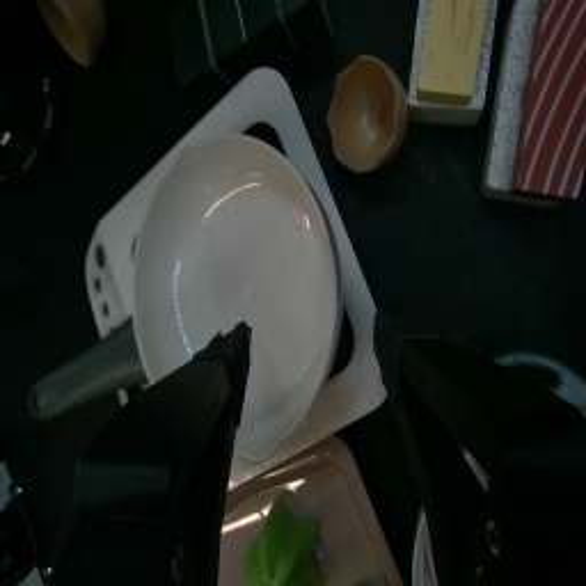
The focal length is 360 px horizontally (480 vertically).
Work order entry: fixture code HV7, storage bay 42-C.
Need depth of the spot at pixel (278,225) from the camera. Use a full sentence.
The spot at pixel (278,225) appears at a camera distance of 19 centimeters.

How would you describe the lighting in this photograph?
Dim, with dark surroundings

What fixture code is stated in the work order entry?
HV7

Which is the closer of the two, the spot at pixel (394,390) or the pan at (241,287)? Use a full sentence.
Checking the spot at pixel (394,390) against the pan at (241,287), the one with less depth is the spot at pixel (394,390).

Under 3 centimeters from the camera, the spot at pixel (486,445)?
No

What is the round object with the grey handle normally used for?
It is normally used for frying or heating food on a stove.

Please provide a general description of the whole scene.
A pan with a pale interior rests on a white toy stove-like base on a dark surface, with the dark gripper jaws reaching in from below. Around it are a brown shell-like piece, a yellow block in a light holder, and a red striped item. A tray holding a green object is partly visible at the bottom.

